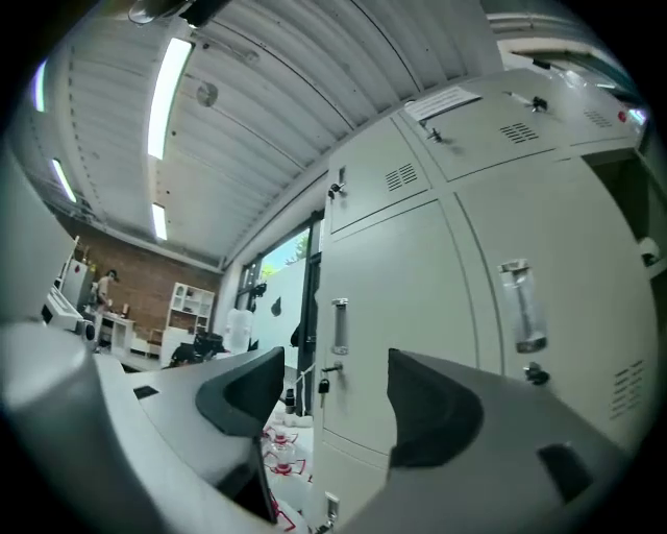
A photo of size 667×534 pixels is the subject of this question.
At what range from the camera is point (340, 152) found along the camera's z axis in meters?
0.529

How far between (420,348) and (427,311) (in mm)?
52

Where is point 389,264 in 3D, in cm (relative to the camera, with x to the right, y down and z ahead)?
(9.5, -1.1, 26.1)

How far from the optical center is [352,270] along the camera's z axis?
312 mm

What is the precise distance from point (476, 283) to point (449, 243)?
6.9 cm

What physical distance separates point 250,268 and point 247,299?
0.766 metres

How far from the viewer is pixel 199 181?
5.286 feet

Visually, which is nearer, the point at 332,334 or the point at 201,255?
the point at 332,334

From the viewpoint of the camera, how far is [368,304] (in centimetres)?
26.4

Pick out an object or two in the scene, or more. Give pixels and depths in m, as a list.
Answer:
- handle [341,325]: 0.289 m

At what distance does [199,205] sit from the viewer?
201.5 cm

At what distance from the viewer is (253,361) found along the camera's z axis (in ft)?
0.218

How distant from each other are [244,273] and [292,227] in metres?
1.978

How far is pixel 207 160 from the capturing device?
53.42 inches

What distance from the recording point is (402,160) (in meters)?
0.308

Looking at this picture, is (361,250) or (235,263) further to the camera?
(235,263)

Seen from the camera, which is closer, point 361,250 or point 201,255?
point 361,250

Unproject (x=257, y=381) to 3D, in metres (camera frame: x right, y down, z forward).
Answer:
(-0.035, 0.051, 0.061)
